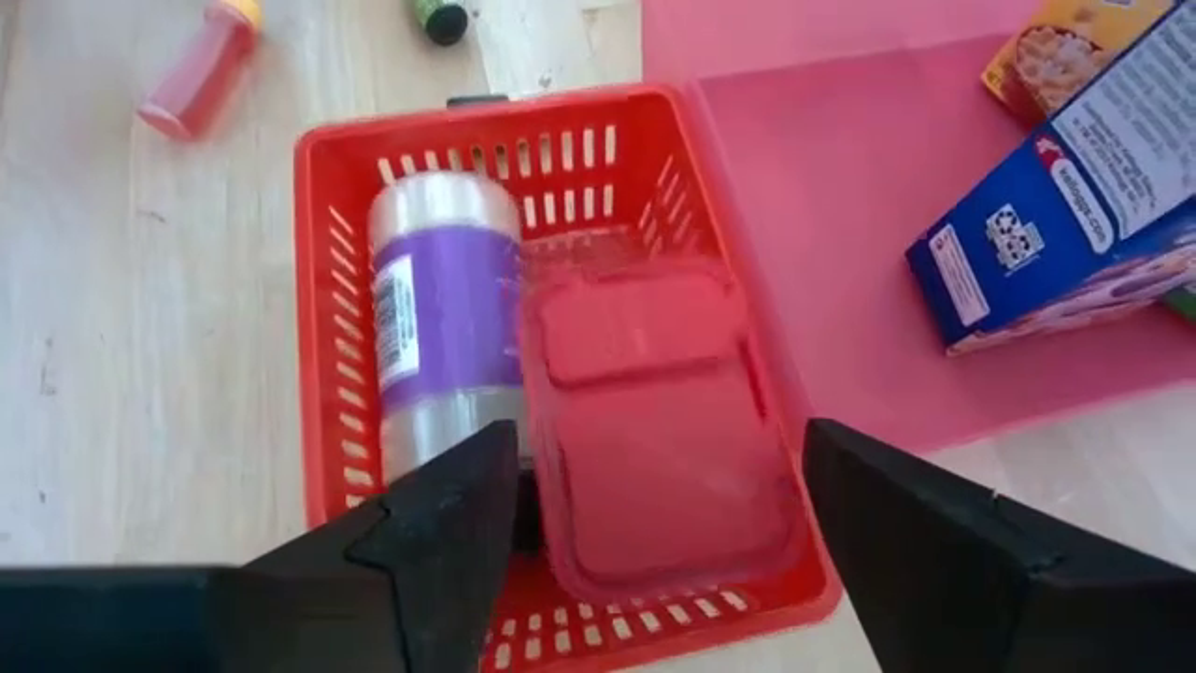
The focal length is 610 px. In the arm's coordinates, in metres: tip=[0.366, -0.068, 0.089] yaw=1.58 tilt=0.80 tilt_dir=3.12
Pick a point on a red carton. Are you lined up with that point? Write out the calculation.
Red carton: at (643, 421)
Where the gripper would land if lowered straight down: (655, 450)
Gap right in the picture ≈ -0.002 m
Gap up in the picture ≈ 0.006 m
Picture right, in the arm's axes = (cos(yaw), sin(yaw)) = (cos(1.58), sin(1.58)) = (-0.009, 1.000)
Picture up, in the arm's axes = (-sin(yaw), cos(yaw)) = (-1.000, -0.009)
Move = gap right × picture right + gap up × picture up = -0.002 × (-0.009, 1.000) + 0.006 × (-1.000, -0.009) = (-0.006, -0.002) m
Target = tip + move = (0.366, -0.068) + (-0.006, -0.002) = (0.360, -0.070) m
Distance to move = √((-0.006)² + (-0.002)²) = 0.006 m
Lined up (within 0.02 m)? 0.006 < 0.02, so yes
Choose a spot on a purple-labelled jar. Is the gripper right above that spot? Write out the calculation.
Purple-labelled jar: at (440, 298)
Where the gripper would land if lowered straight down: (655, 450)
Gap right in the picture ≈ -0.053 m
Gap up in the picture ≈ 0.050 m
Picture right, in the arm's axes = (cos(yaw), sin(yaw)) = (cos(1.58), sin(1.58)) = (-0.009, 1.000)
Picture up, in the arm's axes = (-sin(yaw), cos(yaw)) = (-1.000, -0.009)
Move = gap right × picture right + gap up × picture up = -0.053 × (-0.009, 1.000) + 0.050 × (-1.000, -0.009) = (-0.050, -0.053) m
Target = tip + move = (0.366, -0.068) + (-0.050, -0.053) = (0.316, -0.121) m
Distance to move = √((-0.050)² + (-0.053)²) = 0.073 m
Lined up (within 0.02 m)? 0.073 ≥ 0.02, so no
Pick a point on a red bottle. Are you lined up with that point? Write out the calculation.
Red bottle: at (197, 68)
Where the gripper would land if lowered straight down: (655, 450)
Gap right in the picture ≈ -0.164 m
Gap up in the picture ≈ 0.166 m
Picture right, in the arm's axes = (cos(yaw), sin(yaw)) = (cos(1.58), sin(1.58)) = (-0.009, 1.000)
Picture up, in the arm's axes = (-sin(yaw), cos(yaw)) = (-1.000, -0.009)
Move = gap right × picture right + gap up × picture up = -0.164 × (-0.009, 1.000) + 0.166 × (-1.000, -0.009) = (-0.165, -0.165) m
Target = tip + move = (0.366, -0.068) + (-0.165, -0.165) = (0.201, -0.233) m
Distance to move = √((-0.165)² + (-0.165)²) = 0.233 m
Lined up (within 0.02 m)? 0.233 ≥ 0.02, so no
